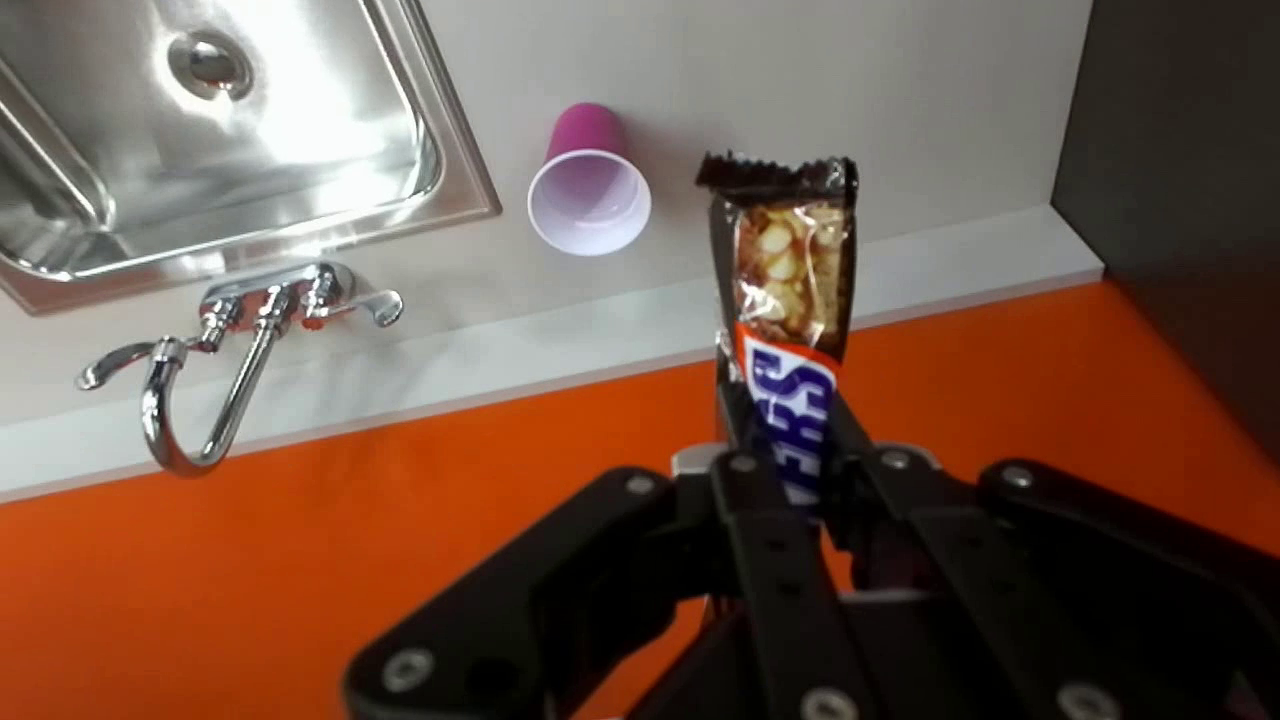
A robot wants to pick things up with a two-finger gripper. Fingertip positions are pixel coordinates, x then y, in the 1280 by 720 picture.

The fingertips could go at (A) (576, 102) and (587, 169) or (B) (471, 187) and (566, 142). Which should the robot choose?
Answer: A

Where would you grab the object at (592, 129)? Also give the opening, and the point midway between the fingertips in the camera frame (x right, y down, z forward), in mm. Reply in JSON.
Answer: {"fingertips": [[530, 171], [632, 129]], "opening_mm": 84, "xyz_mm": [-50, -152, 549]}

